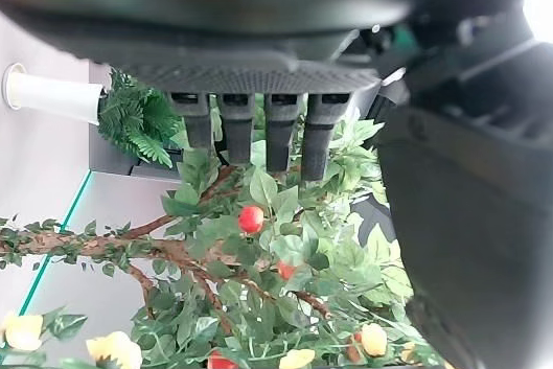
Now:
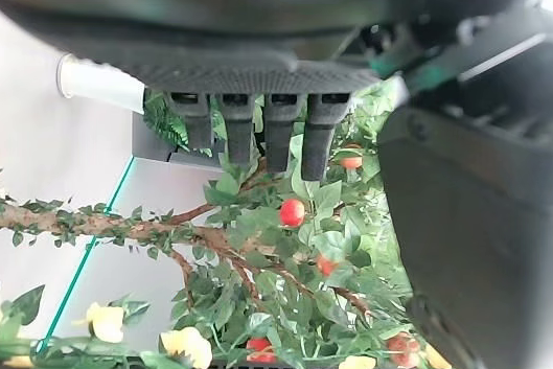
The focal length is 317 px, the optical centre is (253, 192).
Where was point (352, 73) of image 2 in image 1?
on the gripper
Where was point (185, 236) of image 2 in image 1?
[143, 250]
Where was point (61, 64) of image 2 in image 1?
[7, 73]
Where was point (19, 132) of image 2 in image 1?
out of view
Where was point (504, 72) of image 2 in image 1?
on the gripper
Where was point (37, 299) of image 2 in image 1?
out of view
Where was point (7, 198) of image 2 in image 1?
out of view
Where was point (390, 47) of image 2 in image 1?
on the gripper
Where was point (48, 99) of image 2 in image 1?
out of view
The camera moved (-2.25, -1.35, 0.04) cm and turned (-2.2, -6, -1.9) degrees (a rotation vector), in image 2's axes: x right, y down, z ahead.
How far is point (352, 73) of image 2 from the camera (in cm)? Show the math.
Match in image 1: it moves with the camera, so can't triangulate
Depth ≈ 7.2 cm
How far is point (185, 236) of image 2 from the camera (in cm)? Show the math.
Match in image 1: (143, 250)
Lens distortion: small
With the camera's turn undone = (143, 250) rotated by (2.2, 6, 1.9) degrees = (178, 233)
Disparity in x = 178 - 185 = -7 px, too small to triangulate
Depth ≈ 117.1 cm
